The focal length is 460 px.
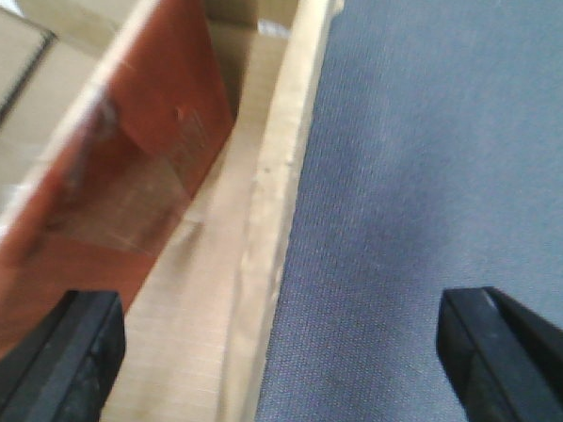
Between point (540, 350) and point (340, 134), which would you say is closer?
point (540, 350)

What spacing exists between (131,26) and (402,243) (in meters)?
0.199

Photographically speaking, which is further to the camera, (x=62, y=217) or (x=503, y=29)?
(x=503, y=29)

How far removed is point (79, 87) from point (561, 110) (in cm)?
31.0

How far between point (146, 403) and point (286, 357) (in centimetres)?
8.1

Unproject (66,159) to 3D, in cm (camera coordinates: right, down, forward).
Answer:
(-6.2, -1.5, 13.5)

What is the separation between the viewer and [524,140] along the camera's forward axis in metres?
0.292

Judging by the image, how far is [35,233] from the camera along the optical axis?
0.446 feet

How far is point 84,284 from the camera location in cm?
18.0

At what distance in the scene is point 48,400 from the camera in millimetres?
78

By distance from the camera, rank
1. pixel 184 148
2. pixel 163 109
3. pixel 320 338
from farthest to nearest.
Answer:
pixel 320 338 → pixel 184 148 → pixel 163 109

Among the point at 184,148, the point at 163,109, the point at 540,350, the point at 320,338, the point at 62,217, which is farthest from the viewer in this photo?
the point at 320,338

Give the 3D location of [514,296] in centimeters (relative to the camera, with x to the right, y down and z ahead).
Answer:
(13.8, 5.0, 27.8)

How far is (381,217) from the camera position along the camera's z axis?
0.287m

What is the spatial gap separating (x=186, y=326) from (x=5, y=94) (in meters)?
0.191

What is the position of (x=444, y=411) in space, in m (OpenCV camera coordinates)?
(0.092, 0.113, 0.268)

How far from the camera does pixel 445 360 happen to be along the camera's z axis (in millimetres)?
105

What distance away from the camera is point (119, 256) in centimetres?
20.4

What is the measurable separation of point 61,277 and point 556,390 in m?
0.147

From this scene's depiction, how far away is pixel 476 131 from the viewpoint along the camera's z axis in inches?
11.59

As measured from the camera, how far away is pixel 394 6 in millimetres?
310

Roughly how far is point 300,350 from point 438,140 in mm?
156
